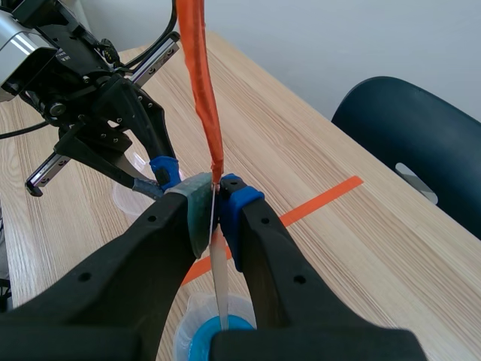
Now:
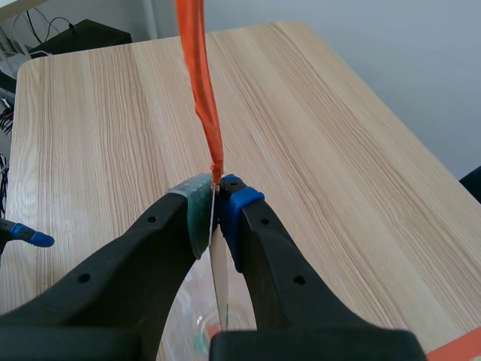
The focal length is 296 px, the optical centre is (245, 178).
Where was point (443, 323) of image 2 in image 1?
[306, 191]
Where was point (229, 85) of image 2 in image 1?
[156, 80]
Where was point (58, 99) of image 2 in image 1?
[24, 108]
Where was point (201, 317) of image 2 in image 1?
hidden
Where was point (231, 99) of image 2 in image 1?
[158, 89]
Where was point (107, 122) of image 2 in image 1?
hidden
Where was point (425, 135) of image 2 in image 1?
[326, 102]
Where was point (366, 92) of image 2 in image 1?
[258, 69]
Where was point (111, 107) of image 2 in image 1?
hidden
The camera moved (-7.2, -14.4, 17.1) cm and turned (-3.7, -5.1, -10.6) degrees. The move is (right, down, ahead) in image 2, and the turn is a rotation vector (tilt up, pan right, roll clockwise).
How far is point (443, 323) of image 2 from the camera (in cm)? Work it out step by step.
In image 1: (306, 191)
Lens distortion: small
Without the rotation = (306, 191) rotated by (3.7, 5.1, 10.6) degrees = (332, 186)
Disparity in y = 186 − 323 = -137 px
Pixels from centre = 186 − 178 = 8 px
Depth = (focal length × move down − pixels from centre × move ahead) ÷ disparity = (296 × (-14.4) − 8 × 17.1) ÷ (-137) = (-4262.4 − 136.8) ÷ (-137) = -4399.2 ÷ (-137) = 32.1 cm
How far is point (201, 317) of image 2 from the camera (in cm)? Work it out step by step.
In image 1: hidden, so can't triangulate
Depth by eye ≈ 30.8 cm
